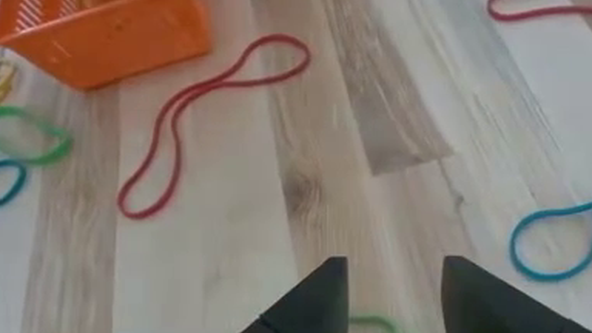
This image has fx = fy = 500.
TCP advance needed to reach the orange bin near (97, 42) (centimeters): 18.5
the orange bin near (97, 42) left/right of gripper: left
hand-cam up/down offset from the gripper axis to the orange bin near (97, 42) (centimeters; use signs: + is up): 3.6
